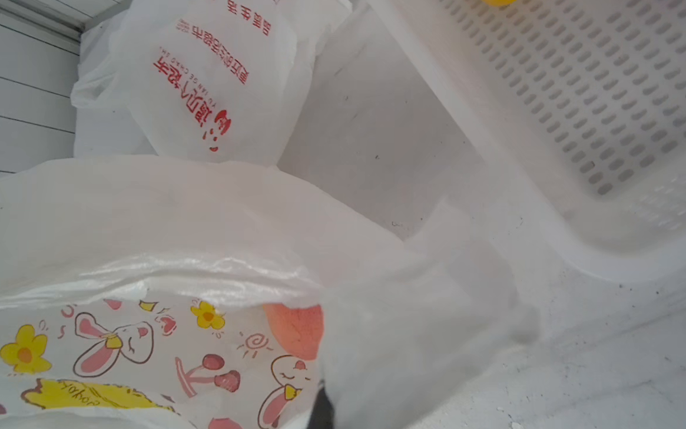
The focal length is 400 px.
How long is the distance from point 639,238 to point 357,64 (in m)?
0.286

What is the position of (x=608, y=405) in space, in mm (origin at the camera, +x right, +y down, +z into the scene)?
(190, 126, 295)

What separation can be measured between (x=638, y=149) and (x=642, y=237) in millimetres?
104

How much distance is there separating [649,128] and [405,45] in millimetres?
188

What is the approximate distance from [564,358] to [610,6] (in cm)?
25.6

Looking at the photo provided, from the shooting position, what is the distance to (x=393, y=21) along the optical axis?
10.84 inches

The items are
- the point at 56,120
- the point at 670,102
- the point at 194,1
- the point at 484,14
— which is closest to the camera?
the point at 670,102

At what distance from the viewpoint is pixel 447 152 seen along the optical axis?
1.166 ft

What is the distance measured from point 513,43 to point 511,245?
161 millimetres

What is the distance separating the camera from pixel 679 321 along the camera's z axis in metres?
0.276

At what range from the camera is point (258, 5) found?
427 millimetres

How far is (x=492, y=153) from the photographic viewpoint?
24.1 cm

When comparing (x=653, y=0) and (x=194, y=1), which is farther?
(x=194, y=1)

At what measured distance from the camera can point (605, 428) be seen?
295mm

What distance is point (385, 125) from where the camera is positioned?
38.6 cm

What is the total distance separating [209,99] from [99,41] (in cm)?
31.7

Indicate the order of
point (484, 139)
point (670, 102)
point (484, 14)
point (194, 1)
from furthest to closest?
1. point (194, 1)
2. point (484, 14)
3. point (670, 102)
4. point (484, 139)

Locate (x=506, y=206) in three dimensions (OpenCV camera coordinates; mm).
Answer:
(136, -7, 330)

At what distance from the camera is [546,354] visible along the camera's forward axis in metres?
0.314

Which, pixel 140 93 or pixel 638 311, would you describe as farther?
pixel 140 93

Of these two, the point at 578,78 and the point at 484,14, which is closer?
the point at 578,78

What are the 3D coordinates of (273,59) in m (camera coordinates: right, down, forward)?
(-0.078, -0.162, 0.428)

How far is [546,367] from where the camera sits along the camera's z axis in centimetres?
31.4
